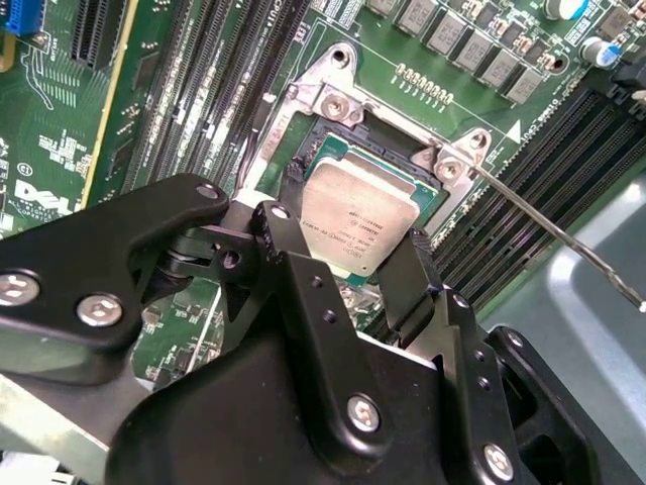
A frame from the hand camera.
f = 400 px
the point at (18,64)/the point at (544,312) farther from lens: the point at (544,312)
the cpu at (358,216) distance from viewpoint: 5.7in
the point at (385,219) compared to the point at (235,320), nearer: the point at (235,320)
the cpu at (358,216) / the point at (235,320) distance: 2.4in
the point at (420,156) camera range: 5.5in
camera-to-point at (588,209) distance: 6.1in
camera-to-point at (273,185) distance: 5.8in
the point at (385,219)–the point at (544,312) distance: 3.2in
